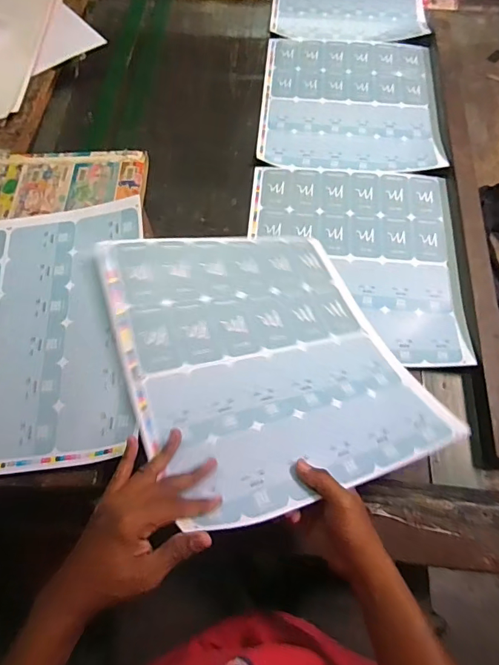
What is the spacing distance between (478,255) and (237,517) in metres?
0.573

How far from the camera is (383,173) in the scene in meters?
0.853

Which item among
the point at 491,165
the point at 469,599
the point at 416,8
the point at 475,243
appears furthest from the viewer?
the point at 469,599

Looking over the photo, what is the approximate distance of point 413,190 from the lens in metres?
0.836

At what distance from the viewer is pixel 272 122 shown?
91.8 cm

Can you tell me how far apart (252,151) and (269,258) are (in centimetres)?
30.7

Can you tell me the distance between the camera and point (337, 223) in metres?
0.811

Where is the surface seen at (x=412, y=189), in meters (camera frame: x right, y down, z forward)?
(0.301, -0.264, 0.835)

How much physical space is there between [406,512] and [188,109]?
0.852 meters

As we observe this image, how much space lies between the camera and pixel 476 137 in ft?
2.919

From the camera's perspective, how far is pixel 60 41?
0.898 m

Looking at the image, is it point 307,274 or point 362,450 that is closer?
point 362,450

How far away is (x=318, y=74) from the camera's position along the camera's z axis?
981 mm

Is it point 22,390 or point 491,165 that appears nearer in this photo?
point 22,390

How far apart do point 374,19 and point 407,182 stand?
1.636ft

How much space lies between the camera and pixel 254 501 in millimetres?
466

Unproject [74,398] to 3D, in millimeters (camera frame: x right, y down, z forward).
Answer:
(-207, 78, 533)

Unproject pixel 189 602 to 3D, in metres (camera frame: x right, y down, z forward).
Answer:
(-0.084, 0.383, 0.641)

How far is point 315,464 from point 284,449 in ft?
0.122

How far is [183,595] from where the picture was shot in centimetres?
63.7

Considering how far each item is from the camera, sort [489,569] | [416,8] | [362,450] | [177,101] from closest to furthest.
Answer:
1. [362,450]
2. [489,569]
3. [177,101]
4. [416,8]

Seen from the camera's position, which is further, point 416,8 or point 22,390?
point 416,8

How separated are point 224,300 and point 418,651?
1.460 feet
